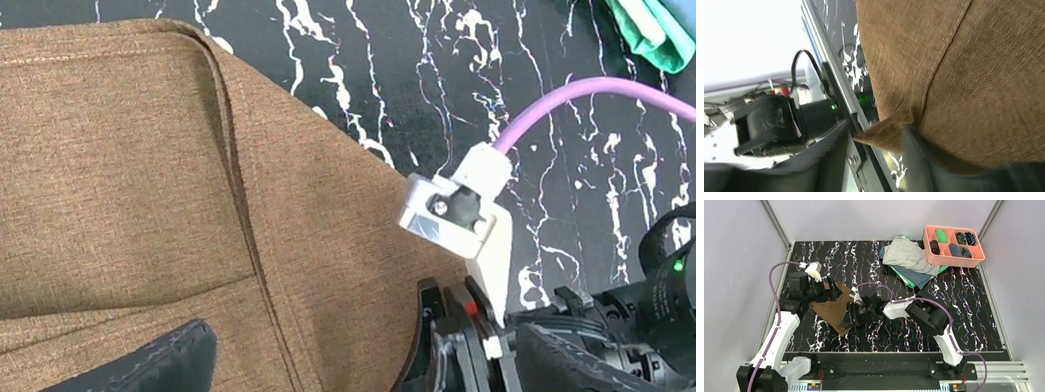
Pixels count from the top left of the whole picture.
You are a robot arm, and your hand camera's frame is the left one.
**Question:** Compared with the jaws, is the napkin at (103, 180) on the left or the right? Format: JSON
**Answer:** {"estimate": "left"}

